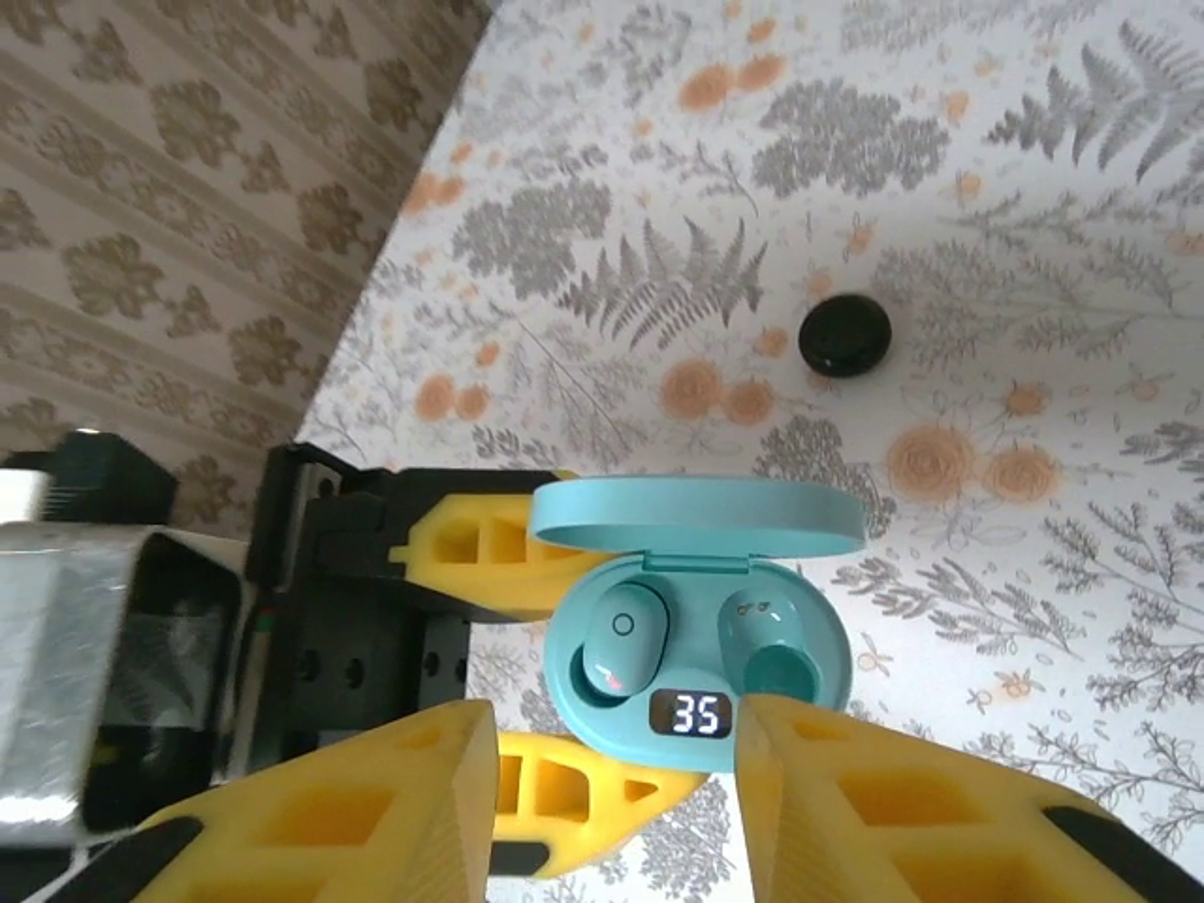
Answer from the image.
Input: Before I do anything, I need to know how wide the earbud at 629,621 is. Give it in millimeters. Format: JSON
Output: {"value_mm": 15}
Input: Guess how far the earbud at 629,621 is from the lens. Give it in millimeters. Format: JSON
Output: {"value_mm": 140}
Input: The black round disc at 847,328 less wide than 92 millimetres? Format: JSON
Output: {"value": true}
